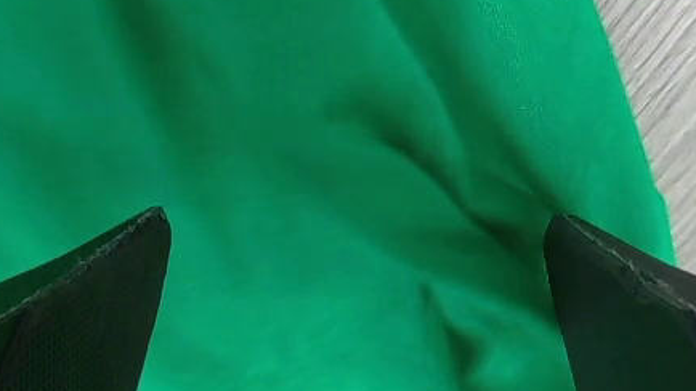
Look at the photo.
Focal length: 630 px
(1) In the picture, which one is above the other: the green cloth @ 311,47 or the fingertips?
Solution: the green cloth @ 311,47
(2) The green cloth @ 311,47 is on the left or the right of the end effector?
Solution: left
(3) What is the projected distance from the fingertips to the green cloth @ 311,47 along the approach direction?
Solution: around 2.9 cm
